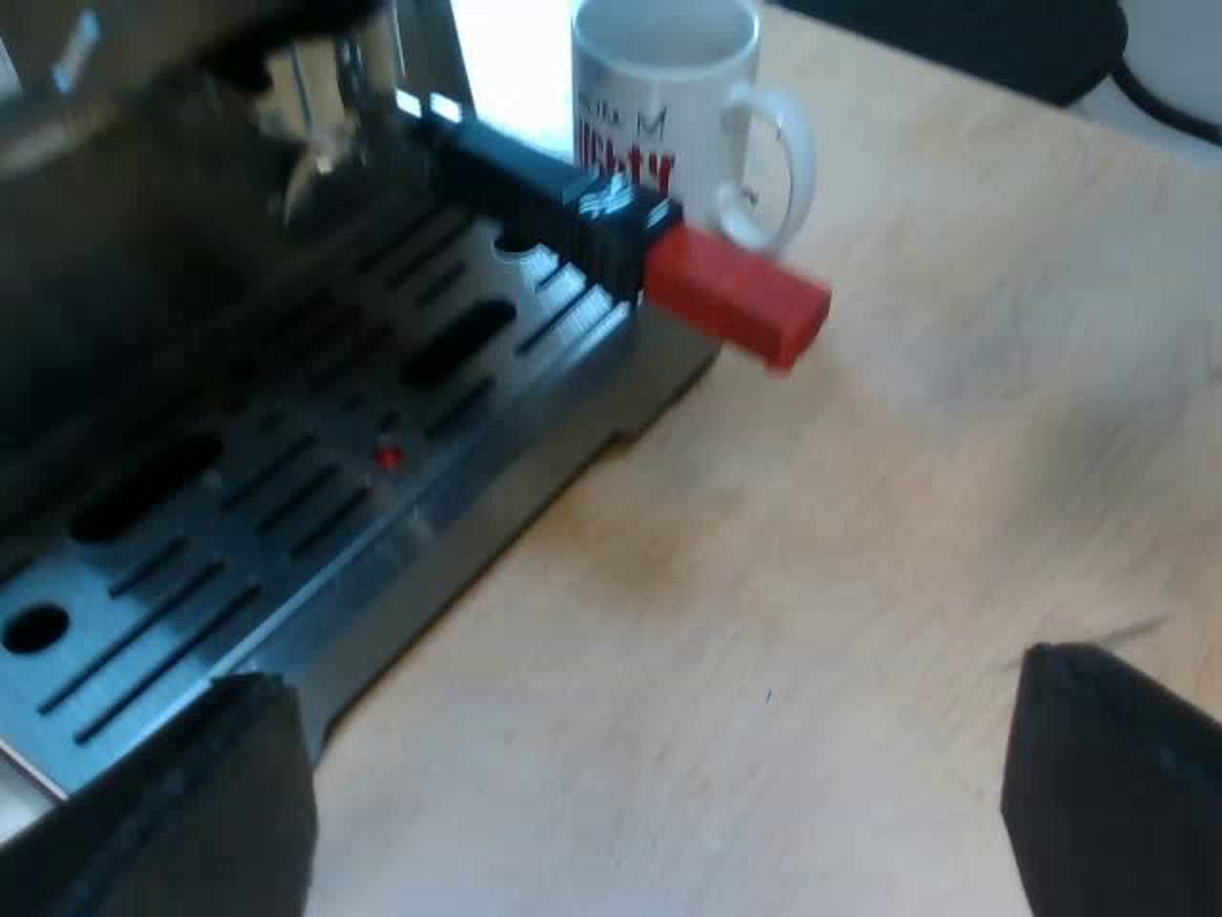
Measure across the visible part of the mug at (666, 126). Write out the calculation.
Physical size ~ 10.4 cm
Edges: (573, 126), (808, 126)
Size in the image = 808 - 573 = 235 px
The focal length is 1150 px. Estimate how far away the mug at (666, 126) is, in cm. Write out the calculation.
Distance from the camera = focal length * physical size / size in the image = 1150 * 10.4 / 235 = 50.9 cm
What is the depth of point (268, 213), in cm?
42.0
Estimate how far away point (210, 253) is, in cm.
40.6
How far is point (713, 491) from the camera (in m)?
0.451
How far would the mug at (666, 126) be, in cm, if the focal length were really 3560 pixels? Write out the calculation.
Distance from the camera = focal length * physical size / size in the image = 3560 * 10.4 / 235 = 157.5 cm
